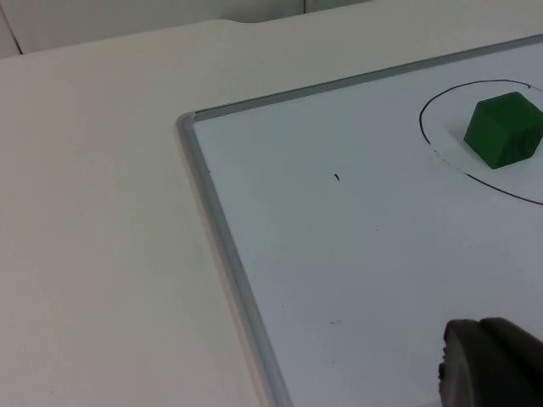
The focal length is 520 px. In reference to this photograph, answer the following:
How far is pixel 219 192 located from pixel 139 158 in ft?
0.330

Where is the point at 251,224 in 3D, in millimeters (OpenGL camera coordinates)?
(-22, -11, -482)

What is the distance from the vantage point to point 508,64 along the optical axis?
643mm

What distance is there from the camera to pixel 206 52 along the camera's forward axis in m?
0.677

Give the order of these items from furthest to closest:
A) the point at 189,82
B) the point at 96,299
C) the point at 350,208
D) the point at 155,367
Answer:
the point at 189,82
the point at 350,208
the point at 96,299
the point at 155,367

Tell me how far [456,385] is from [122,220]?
1.387ft

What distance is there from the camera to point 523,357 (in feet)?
0.323

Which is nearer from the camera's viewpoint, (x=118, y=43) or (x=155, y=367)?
(x=155, y=367)

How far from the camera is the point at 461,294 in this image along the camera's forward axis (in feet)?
1.409

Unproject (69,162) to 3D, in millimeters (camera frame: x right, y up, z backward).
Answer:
(-212, 52, -543)

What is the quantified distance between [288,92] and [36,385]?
0.398 m

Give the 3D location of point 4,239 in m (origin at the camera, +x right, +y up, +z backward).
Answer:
(-0.245, -0.024, -0.477)

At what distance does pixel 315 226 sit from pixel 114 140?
0.245m

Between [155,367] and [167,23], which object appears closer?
[155,367]

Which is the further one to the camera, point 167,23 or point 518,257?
point 167,23

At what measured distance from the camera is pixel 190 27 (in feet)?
2.353

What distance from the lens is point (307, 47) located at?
683mm

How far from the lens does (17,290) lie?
0.441 metres

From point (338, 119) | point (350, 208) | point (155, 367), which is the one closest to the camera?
point (155, 367)

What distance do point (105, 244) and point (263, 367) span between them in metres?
0.187

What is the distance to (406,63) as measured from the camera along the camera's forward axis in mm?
654

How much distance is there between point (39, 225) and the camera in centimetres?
48.7

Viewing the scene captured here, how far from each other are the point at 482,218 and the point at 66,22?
55.5cm
